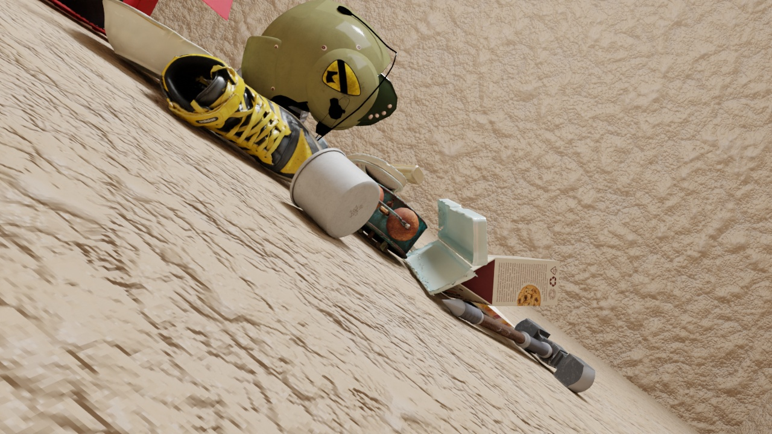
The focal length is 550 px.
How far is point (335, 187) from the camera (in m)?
0.61
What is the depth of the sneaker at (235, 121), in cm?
70.5
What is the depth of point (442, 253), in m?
0.76
